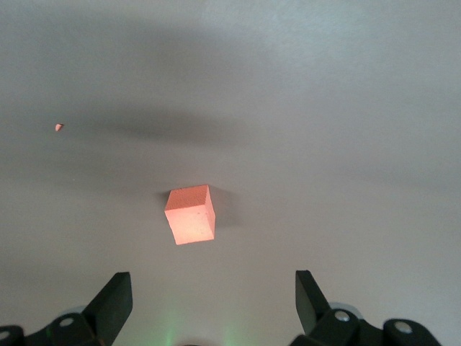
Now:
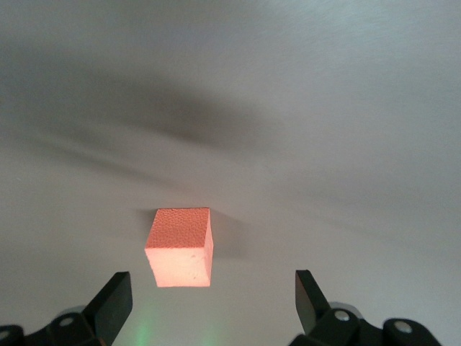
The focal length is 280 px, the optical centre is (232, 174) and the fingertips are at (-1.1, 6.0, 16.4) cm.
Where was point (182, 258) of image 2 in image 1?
[191, 216]
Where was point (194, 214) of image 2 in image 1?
[197, 189]
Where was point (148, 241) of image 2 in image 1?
[166, 207]
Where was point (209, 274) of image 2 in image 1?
[212, 229]
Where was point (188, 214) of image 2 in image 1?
[193, 189]
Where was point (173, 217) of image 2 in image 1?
[182, 192]
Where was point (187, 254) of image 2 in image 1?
[194, 212]
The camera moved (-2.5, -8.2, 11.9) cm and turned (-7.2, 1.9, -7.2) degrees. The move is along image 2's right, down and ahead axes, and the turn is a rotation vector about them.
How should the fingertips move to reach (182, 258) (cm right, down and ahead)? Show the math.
Same point in image 1: (191, 216)
Lens distortion: small
Without the rotation = (191, 216) rotated by (7.2, -1.9, 7.2) degrees = (179, 175)
Shift in y = 175 − 258 = -83 px
Pixels from centre = 175 − 174 = 1 px
Depth = (focal length × move down − pixels from centre × move ahead) ÷ shift = (280 × (-8.2) − 1 × 11.9) ÷ (-83) = (-2296 − 11.9) ÷ (-83) = -2307.9 ÷ (-83) = 27.8 cm
Right of the camera ≈ -5.0 cm
Down from the camera ≈ 8.5 cm
From the fingertips = (right, down, depth) − fingertips = (-5.0, 8.5, 27.8) − (-1.1, 6.0, 16.4) = (-3.9, 2.5, 11.4) cm
Between the fingers? no
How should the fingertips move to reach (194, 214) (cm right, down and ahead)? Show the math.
Same point in image 1: (197, 189)
Lens distortion: small
Without the rotation = (197, 189) rotated by (7.2, -1.9, 7.2) degrees = (188, 149)
Shift in y = 149 − 214 = -65 px
Pixels from centre = 149 − 174 = -25 px
Depth = (focal length × move down − pixels from centre × move ahead) ÷ shift = (280 × (-8.2) − (-25) × 11.9) ÷ (-65) = (-2296 − (-297.5)) ÷ (-65) = -1998.5 ÷ (-65) = 30.7 cm
Right of the camera = (x − centre x) × depth ÷ focal length = (194 − 232) × 30.7 ÷ 280 = -4.2 cm
Down from the camera = (y − centre y) × depth ÷ focal length = (214 − 174) × 30.7 ÷ 280 = 4.4 cm
From the fingertips = (right, down, depth) − fingertips = (-4.2, 4.4, 30.7) − (-1.1, 6.0, 16.4) = (-3.1, -1.6, 14.3) cm
Between the fingers? no
